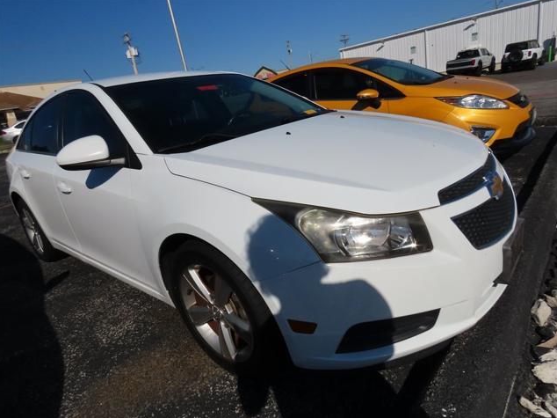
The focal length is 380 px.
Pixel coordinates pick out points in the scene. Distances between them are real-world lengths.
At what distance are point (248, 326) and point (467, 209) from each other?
3.45ft

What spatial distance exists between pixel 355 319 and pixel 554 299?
1537mm

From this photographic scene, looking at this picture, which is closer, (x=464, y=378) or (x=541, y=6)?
(x=464, y=378)

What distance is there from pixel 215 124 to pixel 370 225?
132cm

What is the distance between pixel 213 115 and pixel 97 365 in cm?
165

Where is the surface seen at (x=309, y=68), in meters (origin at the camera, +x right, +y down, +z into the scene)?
(0.44, -1.98, 5.42)

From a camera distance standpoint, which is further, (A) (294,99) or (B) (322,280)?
(A) (294,99)

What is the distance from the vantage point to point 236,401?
181cm

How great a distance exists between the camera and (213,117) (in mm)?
2469

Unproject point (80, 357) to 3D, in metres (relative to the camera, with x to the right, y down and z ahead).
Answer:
(-1.18, 0.88, 2.29)

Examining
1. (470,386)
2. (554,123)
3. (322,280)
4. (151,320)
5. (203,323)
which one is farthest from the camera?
(554,123)

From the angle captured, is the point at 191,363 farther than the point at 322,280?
Yes

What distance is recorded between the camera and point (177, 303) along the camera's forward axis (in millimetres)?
2066

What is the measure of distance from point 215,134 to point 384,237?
4.02 ft

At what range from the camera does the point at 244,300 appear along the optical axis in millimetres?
1610

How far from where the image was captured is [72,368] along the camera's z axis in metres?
2.20

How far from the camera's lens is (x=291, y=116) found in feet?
8.72

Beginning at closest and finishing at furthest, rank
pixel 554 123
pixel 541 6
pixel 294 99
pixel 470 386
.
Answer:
pixel 470 386 → pixel 294 99 → pixel 554 123 → pixel 541 6

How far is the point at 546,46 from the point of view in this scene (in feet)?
103

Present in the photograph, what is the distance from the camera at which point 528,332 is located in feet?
6.62

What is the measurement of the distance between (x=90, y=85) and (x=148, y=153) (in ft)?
3.14

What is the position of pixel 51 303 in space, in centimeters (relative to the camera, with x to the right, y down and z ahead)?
(-177, 73, 299)

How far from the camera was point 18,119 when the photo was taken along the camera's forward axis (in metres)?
38.1
